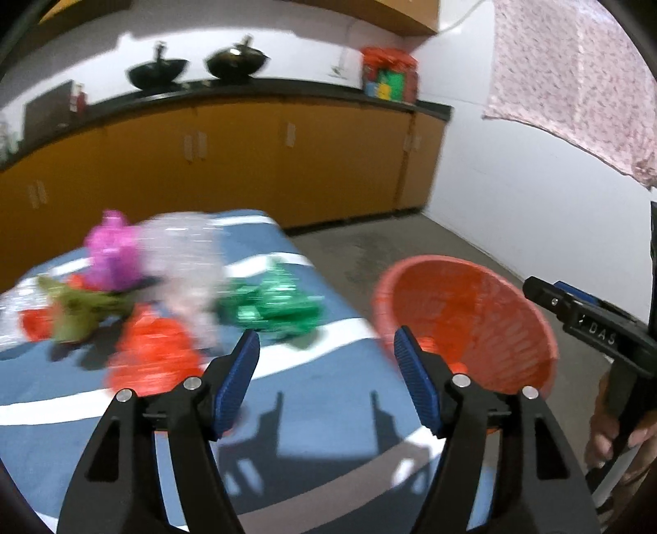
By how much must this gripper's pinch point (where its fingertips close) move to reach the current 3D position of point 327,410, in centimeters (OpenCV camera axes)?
(0.0, 7.6, 4.4)

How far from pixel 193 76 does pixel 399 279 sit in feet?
4.945

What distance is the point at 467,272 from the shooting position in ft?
1.235

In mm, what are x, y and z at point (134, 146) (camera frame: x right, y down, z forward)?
(-728, -452, 660)

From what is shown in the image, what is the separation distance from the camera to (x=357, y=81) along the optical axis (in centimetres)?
147.3

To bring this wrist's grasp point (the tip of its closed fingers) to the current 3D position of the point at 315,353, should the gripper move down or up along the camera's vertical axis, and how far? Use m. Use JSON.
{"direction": "down", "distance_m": 0.043}

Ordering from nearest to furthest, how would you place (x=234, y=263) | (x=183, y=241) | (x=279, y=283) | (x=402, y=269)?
(x=183, y=241) < (x=279, y=283) < (x=234, y=263) < (x=402, y=269)

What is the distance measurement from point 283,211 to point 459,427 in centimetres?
122.0

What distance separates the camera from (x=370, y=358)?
22.0 centimetres

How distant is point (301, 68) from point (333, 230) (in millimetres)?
1100

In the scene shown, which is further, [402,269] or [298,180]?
[298,180]

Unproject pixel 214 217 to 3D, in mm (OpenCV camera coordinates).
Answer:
(-198, -86, 402)

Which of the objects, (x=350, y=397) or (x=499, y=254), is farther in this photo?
(x=499, y=254)

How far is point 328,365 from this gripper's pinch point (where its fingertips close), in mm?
94

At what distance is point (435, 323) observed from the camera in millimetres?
430

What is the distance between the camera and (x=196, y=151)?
821 millimetres

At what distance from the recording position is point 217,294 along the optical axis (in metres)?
0.198

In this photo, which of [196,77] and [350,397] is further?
[196,77]

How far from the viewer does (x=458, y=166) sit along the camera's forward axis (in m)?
1.431

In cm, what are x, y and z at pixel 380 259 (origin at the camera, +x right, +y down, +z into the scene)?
(26.1, -3.9, 126.1)

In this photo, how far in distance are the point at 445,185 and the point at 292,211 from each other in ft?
3.571

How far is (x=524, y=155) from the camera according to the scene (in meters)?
1.011

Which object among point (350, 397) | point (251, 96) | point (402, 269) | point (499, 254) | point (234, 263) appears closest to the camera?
point (350, 397)

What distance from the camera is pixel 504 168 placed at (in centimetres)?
115.3

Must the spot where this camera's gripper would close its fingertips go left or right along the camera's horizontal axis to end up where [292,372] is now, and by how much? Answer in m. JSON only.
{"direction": "left", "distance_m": 0.030}

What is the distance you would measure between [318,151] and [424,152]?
77.7 centimetres

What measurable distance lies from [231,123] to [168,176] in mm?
325
